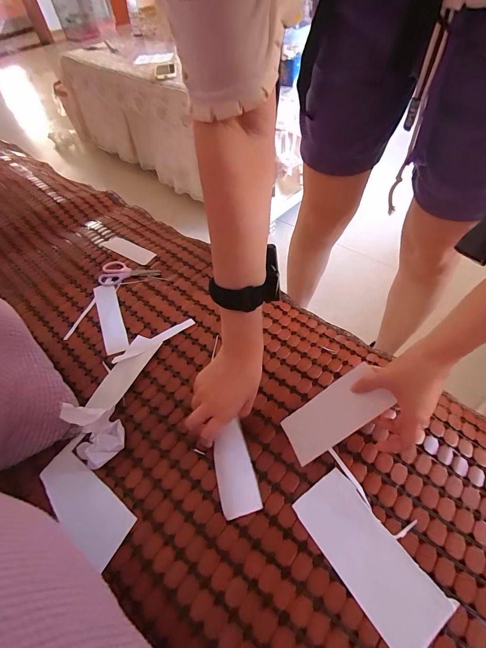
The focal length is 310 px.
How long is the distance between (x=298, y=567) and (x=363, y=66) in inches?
22.81

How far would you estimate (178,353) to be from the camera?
49.2 centimetres

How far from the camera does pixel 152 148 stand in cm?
141.1

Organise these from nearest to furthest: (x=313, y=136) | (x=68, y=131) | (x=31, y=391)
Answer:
1. (x=31, y=391)
2. (x=313, y=136)
3. (x=68, y=131)

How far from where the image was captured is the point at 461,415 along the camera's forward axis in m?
0.433

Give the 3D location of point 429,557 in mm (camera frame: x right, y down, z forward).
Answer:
(190, 237, 328)

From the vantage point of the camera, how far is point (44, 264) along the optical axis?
2.150 ft

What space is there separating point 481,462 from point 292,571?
0.259 meters

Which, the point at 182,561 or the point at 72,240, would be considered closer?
the point at 182,561

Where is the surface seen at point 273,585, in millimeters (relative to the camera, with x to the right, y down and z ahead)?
(30, 257, 318)

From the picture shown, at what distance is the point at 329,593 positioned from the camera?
312 mm

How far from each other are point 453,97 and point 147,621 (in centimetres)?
64.9

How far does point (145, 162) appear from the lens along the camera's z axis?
58.69 inches

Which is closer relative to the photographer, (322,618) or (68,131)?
(322,618)

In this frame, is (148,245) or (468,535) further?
(148,245)

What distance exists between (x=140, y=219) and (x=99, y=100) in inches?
44.65

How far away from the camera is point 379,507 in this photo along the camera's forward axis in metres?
0.353

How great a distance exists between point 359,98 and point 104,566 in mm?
632

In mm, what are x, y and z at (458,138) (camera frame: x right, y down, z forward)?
(272, -235, 389)

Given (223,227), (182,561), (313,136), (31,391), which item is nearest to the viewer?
(223,227)

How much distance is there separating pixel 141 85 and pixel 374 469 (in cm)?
149.3

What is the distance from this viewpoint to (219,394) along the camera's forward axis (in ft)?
1.201

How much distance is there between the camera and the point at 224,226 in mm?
284
